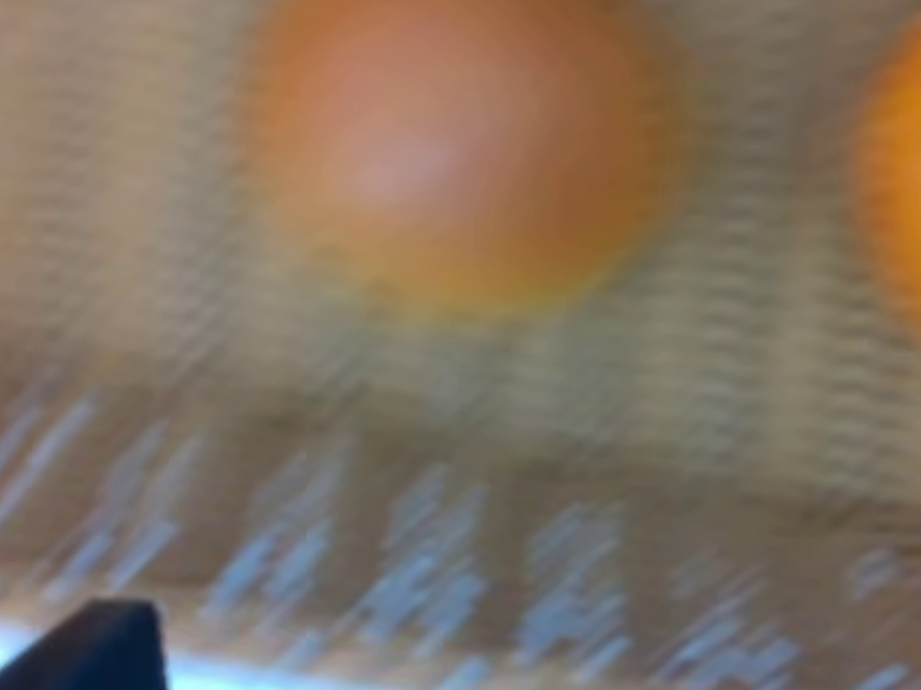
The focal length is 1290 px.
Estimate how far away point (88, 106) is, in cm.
24.7
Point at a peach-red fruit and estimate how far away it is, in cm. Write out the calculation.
Pixel: (455, 114)
Endpoints: (279, 9), (647, 224)
Apparent span = sqrt((647 - 279)^2 + (224 - 9)^2) = 426 px
Actual span: about 7.0 cm
Depth = focal length * actual span / apparent span = 1290 * 7.0 / 426 = 21.2 cm
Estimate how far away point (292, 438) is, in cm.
25.0
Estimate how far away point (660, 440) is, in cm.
25.3
